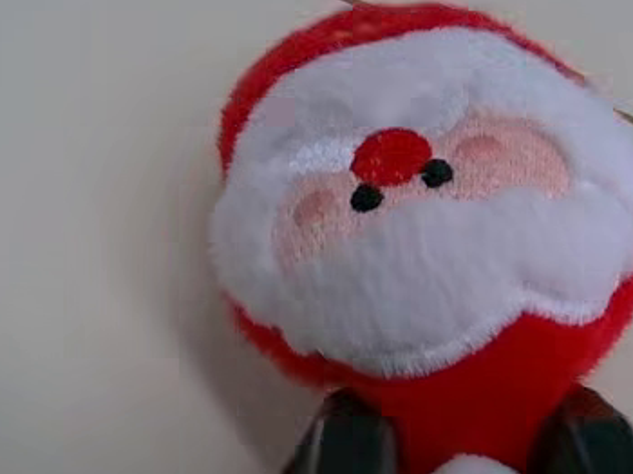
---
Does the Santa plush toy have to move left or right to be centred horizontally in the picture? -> Left
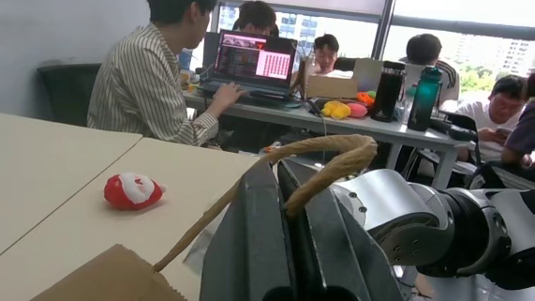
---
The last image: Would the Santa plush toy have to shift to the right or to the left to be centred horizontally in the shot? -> Right
